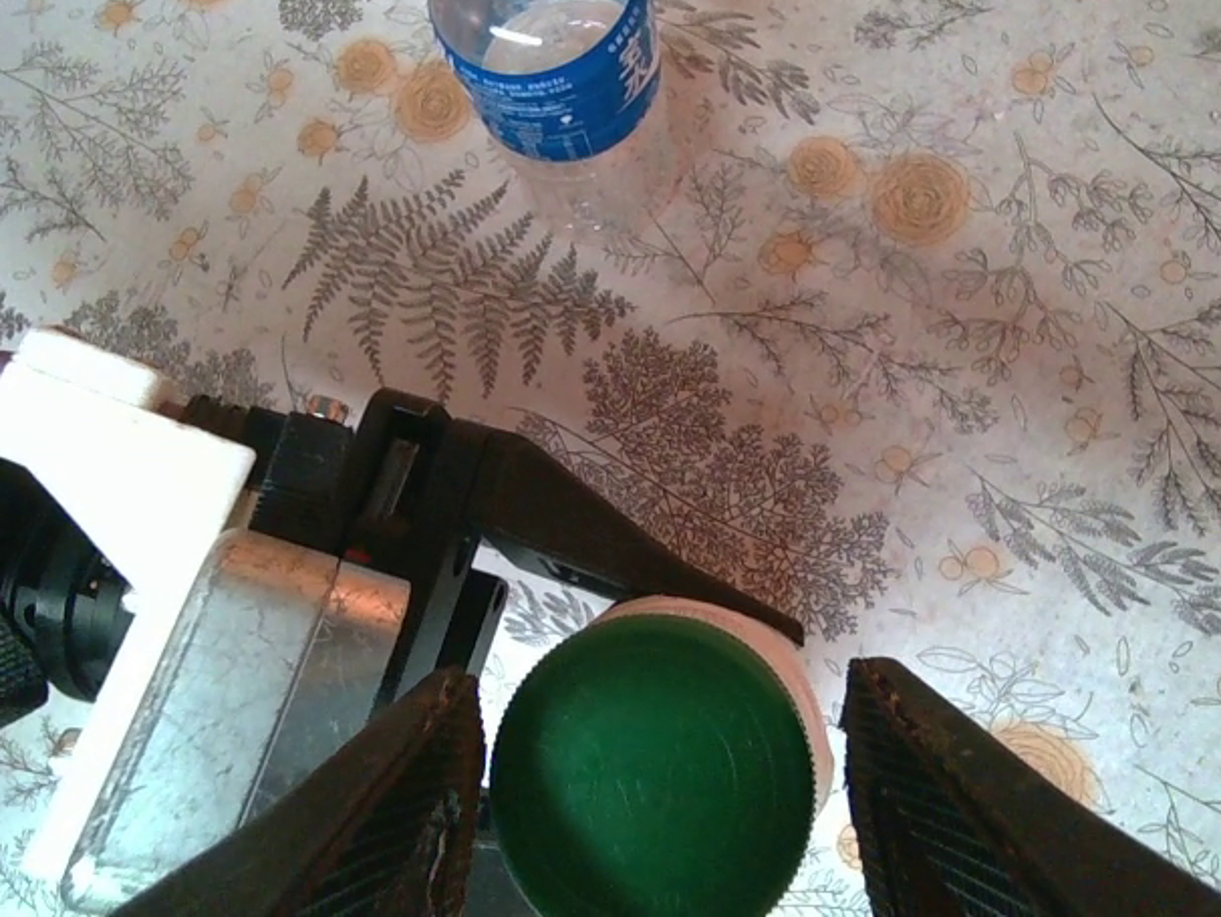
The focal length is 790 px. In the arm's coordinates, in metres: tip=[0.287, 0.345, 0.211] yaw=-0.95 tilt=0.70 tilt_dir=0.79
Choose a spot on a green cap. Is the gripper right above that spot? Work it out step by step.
Green cap: pixel (655, 766)
Spot straight below the gripper: (664, 703)
Error right in the picture ≈ 0.000 m
Error up in the picture ≈ -0.007 m
Picture right, in the arm's axes = (cos(yaw), sin(yaw)) = (cos(-0.95), sin(-0.95)) = (0.582, -0.813)
Picture up, in the arm's axes = (-sin(yaw), cos(yaw)) = (0.813, 0.582)
Move = error right * picture right + error up * picture up = 0.000 * (0.582, -0.813) + (-0.007) * (0.813, 0.582) = (-0.006, -0.004) m
Target = tip + move = (0.287, 0.345) + (-0.006, -0.004) = (0.281, 0.341) m
Distance to move = sqrt((-0.006)^2 + (-0.004)^2) = 0.007 m
Lined up (within 0.02 m)? 0.007 < 0.02, so yes
